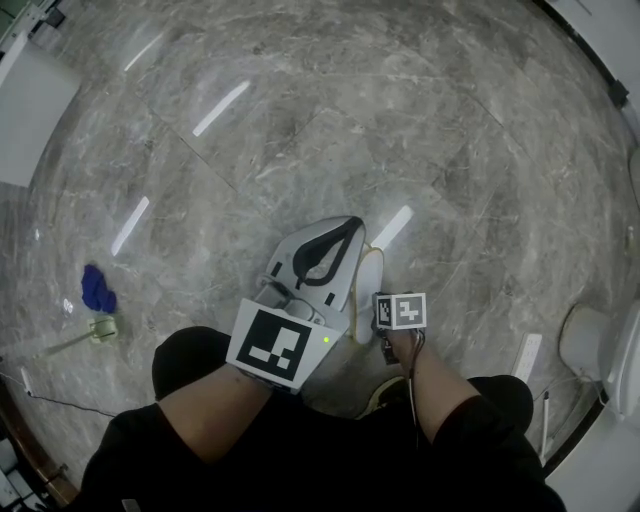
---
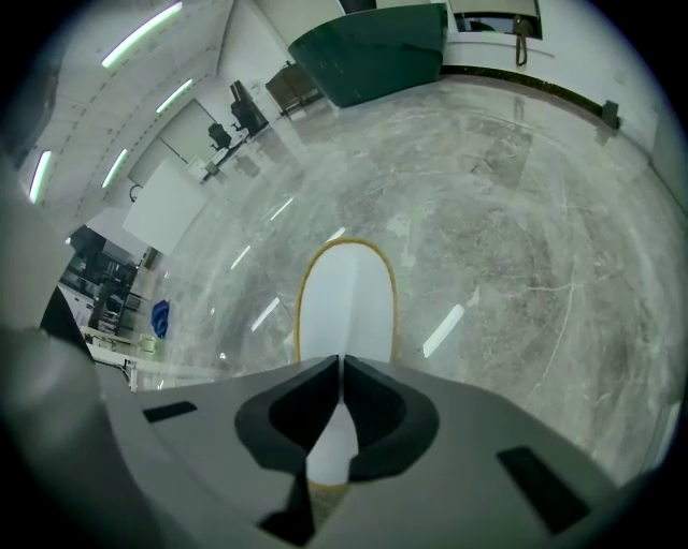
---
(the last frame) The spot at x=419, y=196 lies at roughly 24.0 cm from the camera.
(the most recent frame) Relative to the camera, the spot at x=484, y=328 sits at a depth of 13.8 cm.
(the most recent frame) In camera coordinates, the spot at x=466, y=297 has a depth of 15.9 cm.
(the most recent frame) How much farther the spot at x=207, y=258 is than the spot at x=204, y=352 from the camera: 21.0 cm.
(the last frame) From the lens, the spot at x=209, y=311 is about 35.9 cm away.
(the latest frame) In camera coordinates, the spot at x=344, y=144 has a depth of 44.2 cm.
